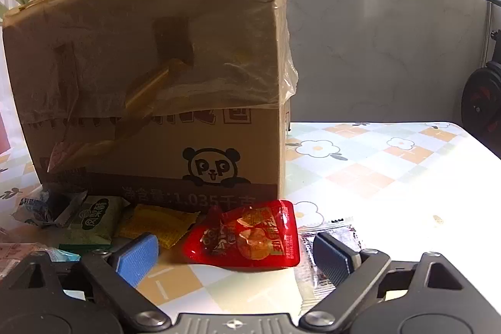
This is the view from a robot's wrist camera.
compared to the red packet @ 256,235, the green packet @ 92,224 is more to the left in this shot.
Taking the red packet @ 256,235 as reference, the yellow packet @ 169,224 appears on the left side in the photo.
